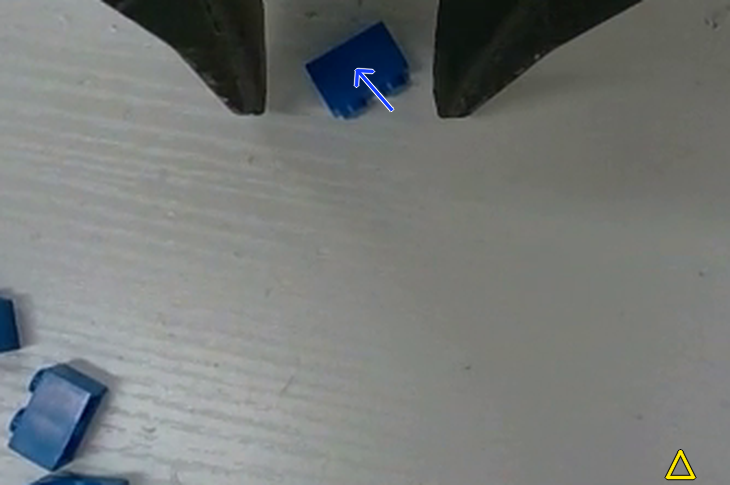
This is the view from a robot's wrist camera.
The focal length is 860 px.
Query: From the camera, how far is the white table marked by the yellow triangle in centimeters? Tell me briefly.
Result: Around 14.3 cm.
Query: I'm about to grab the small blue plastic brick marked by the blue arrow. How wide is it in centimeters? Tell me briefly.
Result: Best guess: 1.7 cm.
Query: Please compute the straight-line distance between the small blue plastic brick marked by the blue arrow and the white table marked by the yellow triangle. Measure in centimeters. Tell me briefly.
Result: About 8.6 cm, straight-line.
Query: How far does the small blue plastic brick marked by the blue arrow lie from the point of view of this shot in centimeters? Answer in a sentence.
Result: That's 14.8 cm.
